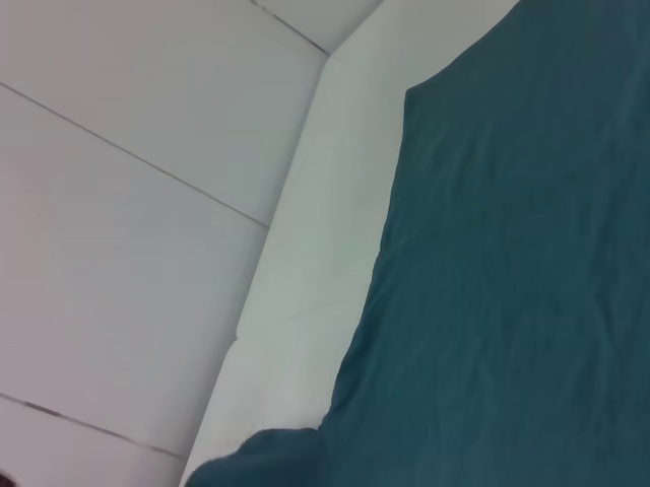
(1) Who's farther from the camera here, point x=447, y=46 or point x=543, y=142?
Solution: point x=447, y=46
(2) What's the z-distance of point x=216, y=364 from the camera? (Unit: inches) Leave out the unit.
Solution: 37.2
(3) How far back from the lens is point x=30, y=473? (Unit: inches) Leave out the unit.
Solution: 31.0
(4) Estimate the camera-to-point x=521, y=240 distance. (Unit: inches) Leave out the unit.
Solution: 18.4
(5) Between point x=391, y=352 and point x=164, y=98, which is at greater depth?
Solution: point x=164, y=98
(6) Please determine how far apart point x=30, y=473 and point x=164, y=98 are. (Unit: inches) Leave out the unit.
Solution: 22.8
